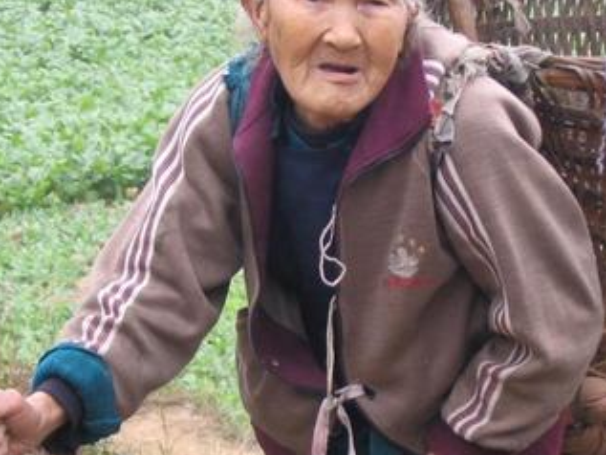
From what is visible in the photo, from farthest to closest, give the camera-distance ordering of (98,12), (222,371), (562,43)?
(98,12) → (222,371) → (562,43)

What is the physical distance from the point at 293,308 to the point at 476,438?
0.42 meters

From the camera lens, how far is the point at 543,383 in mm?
2614

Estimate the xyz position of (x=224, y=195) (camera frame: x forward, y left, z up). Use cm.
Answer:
(279, 13, 5)

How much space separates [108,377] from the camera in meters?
2.63

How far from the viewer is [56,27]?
22.0 m

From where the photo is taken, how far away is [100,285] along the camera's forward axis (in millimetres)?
2769

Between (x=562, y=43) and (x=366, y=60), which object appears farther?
(x=562, y=43)

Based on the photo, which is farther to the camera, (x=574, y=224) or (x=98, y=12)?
(x=98, y=12)

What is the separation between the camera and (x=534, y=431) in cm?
266

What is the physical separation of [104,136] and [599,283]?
38.8 feet

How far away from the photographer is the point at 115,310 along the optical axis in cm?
271

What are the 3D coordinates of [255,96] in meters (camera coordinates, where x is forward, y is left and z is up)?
(2.73, 0.08, 0.21)

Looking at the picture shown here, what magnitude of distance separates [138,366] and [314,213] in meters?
0.38

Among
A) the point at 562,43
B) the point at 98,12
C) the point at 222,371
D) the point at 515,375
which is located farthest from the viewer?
the point at 98,12

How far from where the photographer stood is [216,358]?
7.99 meters

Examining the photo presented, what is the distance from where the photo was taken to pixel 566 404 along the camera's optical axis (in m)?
2.68

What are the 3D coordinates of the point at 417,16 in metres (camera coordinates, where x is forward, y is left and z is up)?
(2.77, -0.19, 0.35)

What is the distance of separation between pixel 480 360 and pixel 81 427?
0.65 meters

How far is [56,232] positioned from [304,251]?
882cm

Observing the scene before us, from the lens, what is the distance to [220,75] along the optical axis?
2840 millimetres

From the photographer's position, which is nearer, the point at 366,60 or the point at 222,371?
the point at 366,60

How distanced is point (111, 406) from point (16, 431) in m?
0.18
